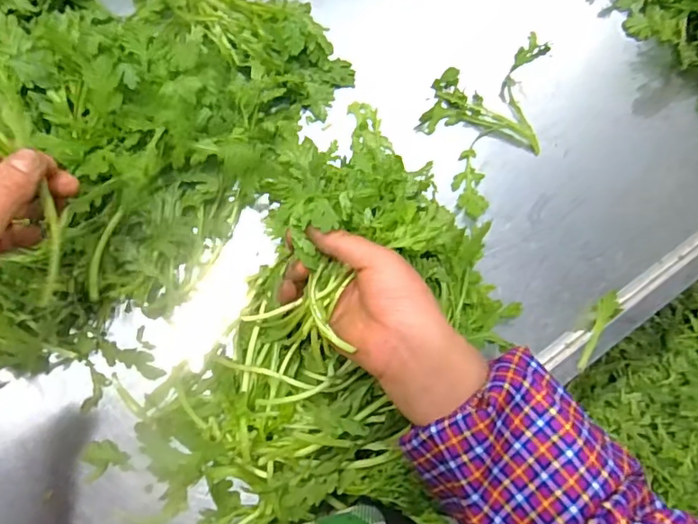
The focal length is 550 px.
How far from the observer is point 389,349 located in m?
0.337

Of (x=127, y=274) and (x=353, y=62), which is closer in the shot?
(x=127, y=274)

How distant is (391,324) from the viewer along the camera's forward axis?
33.8 cm

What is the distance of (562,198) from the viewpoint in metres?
0.512

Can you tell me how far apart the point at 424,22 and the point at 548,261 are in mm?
253

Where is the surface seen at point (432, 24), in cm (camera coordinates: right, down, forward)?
(7.9, -22.6, 52.1)

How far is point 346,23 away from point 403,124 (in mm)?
110

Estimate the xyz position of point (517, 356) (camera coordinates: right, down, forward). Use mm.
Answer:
(106, 59, 342)

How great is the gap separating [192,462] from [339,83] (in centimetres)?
34.7

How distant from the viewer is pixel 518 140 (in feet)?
1.681

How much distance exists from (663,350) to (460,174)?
0.410 m

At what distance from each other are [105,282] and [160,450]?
140 millimetres

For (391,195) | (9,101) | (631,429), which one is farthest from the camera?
(631,429)

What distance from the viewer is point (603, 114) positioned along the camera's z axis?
54.1cm

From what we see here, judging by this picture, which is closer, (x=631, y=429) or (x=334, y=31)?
(x=334, y=31)

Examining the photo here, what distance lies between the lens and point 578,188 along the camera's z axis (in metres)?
0.516

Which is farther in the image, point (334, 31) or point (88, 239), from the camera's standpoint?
point (334, 31)

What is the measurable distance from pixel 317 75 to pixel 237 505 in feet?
1.212

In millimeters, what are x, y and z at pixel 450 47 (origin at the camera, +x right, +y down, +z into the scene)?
(96, -203, 517)

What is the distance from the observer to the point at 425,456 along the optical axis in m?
0.335

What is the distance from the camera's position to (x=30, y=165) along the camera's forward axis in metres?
0.292

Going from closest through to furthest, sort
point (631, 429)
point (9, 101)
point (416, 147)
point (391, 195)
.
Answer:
1. point (9, 101)
2. point (391, 195)
3. point (416, 147)
4. point (631, 429)

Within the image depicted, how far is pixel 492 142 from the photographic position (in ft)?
1.680
